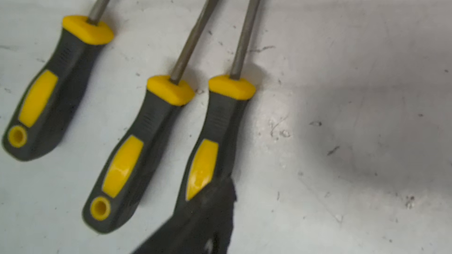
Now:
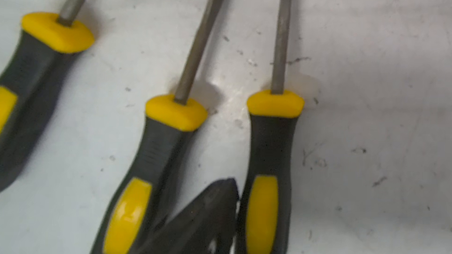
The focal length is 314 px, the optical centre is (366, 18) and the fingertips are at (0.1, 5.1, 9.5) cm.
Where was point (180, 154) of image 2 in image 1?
[169, 123]
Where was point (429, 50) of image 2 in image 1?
[370, 38]
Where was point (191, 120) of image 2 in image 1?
[179, 97]
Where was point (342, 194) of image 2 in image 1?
[303, 161]
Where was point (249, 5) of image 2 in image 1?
[230, 5]
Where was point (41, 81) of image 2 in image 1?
[75, 66]
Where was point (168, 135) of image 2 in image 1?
[162, 106]
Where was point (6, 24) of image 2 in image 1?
[52, 25]
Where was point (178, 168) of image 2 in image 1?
[166, 134]
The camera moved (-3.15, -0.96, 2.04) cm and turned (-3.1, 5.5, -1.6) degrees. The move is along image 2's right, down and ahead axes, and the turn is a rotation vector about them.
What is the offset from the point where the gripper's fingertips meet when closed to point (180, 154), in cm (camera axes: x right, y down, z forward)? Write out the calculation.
Match in image 1: (169, 123)
Lens distortion: small
Without the rotation = (169, 123) rotated by (3.1, -5.5, 1.6) degrees = (125, 105)
Disparity in x = 125 - 180 = -55 px
Pixels from centre = 125 - 366 = -241 px
Depth = (focal length * move right - pixels from centre * move ahead) / disparity = (314 * (-3.15) - (-241) * 2.04) / (-55) = (-989.1 - (-491.64)) / (-55) = -497.46 / (-55) = 9.0 cm
Right of the camera ≈ -5.4 cm
Down from the camera ≈ 3.7 cm
Offset = (right, down, depth) - fingertips = (-5.4, 3.7, 9.0) - (0.1, 5.1, 9.5) = (-5.5, -1.4, -0.5) cm
Between the fingers? no
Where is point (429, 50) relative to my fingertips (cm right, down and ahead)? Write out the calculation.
Match in image 1: (370, 38)
Lens distortion: small
Without the rotation = (370, 38) rotated by (3.1, -5.5, 1.6) degrees = (339, 21)
Disparity in x = 339 - 429 = -90 px
Pixels from centre = 339 - 366 = -27 px
Depth = (focal length * move right - pixels from centre * move ahead) / disparity = (314 * (-3.15) - (-27) * 2.04) / (-90) = (-989.1 - (-55.08)) / (-90) = -934.02 / (-90) = 10.4 cm
Right of the camera = (x - centre x) * depth / focal length = (429 - 366) * 10.4 / 314 = 2.1 cm
Down from the camera = (y - centre y) * depth / focal length = (50 - 18) * 10.4 / 314 = 1.1 cm
Offset = (right, down, depth) - fingertips = (2.1, 1.1, 10.4) - (0.1, 5.1, 9.5) = (2.0, -4.0, 0.9) cm
Between the fingers? no
